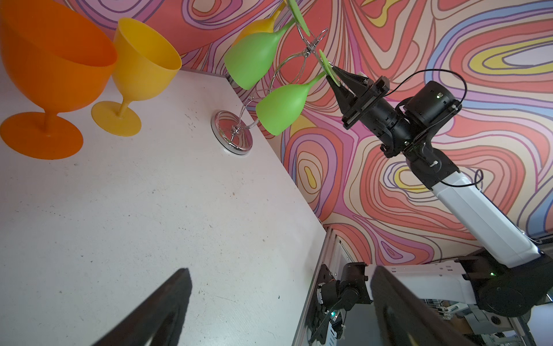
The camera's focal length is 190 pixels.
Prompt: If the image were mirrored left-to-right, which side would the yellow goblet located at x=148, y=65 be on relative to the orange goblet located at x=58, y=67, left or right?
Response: Left

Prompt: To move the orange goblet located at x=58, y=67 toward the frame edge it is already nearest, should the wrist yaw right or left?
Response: Right

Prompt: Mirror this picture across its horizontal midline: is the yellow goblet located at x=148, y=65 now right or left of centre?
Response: Left

